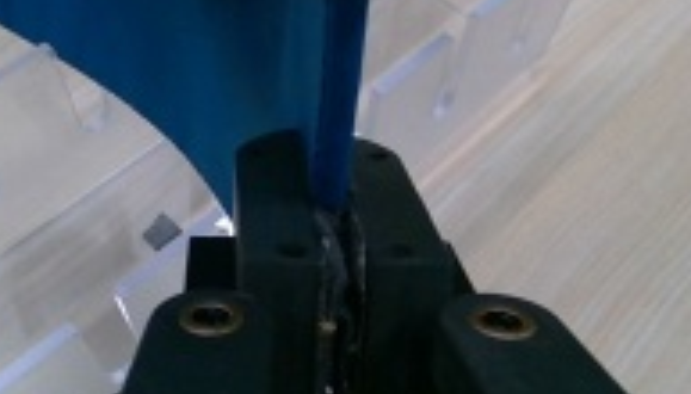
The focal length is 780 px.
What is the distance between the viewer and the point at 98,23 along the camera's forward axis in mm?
167

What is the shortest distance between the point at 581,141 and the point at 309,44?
19.8cm

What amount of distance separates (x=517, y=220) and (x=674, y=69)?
0.315ft

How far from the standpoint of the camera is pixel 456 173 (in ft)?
0.86

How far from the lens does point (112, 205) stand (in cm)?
23.6

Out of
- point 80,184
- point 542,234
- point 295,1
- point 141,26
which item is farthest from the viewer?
point 542,234

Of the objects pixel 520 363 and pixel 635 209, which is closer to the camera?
pixel 520 363

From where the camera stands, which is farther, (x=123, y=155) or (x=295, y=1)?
(x=123, y=155)

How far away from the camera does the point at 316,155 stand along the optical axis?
3.63 inches

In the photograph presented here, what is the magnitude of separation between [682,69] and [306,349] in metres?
0.26

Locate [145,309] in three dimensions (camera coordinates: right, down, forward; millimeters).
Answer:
(-43, 24, 163)

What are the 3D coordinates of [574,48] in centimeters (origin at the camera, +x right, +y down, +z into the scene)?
(8.4, -5.6, 30.0)

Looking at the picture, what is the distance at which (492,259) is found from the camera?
0.25 metres

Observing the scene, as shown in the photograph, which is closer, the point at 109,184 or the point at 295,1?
the point at 295,1

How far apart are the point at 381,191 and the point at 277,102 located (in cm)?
3.5

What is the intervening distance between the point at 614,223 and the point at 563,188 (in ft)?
0.06

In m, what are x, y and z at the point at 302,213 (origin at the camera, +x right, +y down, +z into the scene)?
(-0.005, 0.002, 0.091)

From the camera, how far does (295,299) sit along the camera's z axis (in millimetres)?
81

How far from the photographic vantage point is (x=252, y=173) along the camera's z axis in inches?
3.87

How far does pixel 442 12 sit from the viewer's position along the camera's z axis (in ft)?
0.98

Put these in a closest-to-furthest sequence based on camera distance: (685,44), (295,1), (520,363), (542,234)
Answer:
(520,363) → (295,1) → (542,234) → (685,44)

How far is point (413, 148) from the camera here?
24.9 cm
